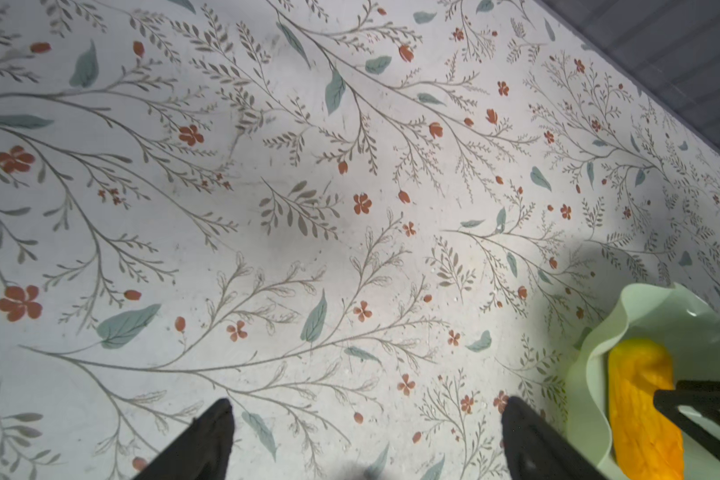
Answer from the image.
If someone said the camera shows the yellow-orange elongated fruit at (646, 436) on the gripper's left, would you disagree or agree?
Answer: Disagree
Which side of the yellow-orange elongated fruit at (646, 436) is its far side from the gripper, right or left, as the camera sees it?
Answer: Right
